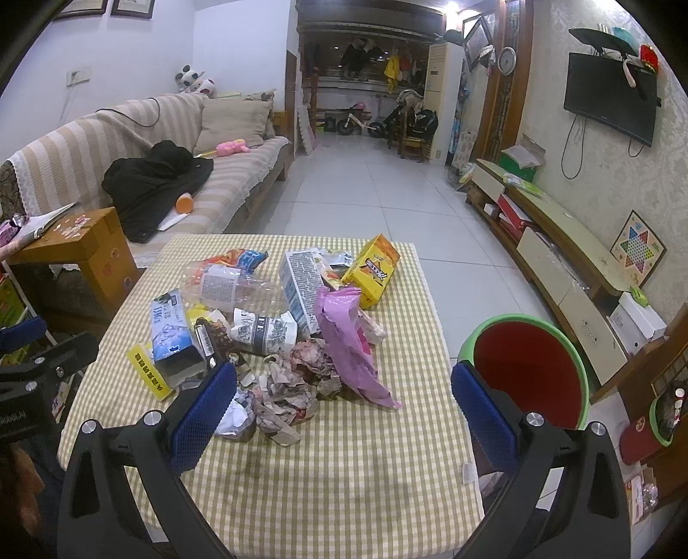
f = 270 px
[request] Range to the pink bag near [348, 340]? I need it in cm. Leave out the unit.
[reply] 23
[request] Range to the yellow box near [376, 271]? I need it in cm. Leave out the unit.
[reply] 40
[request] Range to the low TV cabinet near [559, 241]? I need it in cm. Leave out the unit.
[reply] 98
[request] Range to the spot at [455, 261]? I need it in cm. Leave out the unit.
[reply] 133
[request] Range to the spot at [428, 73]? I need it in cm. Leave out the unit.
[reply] 243
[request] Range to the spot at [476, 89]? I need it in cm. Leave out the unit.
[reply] 206
